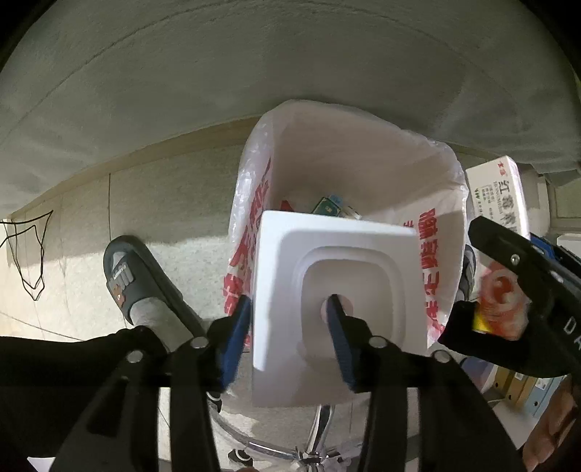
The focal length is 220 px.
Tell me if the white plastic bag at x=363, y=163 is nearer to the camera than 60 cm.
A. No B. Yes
B
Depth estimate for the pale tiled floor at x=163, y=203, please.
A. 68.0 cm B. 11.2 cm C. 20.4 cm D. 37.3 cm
D
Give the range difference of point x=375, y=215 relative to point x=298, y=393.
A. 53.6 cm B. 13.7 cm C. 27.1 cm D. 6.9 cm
C
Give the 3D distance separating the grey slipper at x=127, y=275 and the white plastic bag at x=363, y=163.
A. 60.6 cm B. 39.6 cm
B
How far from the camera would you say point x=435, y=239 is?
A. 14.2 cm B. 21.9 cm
B
